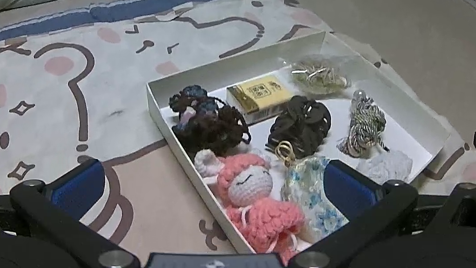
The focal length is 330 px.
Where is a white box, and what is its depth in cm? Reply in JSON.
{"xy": [411, 130], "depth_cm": 42.0}
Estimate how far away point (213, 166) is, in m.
0.316
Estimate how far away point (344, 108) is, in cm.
45.6
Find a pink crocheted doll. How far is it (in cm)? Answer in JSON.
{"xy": [268, 223], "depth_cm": 28.1}
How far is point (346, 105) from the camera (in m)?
0.463
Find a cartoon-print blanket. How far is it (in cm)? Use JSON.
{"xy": [0, 114], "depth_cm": 38.1}
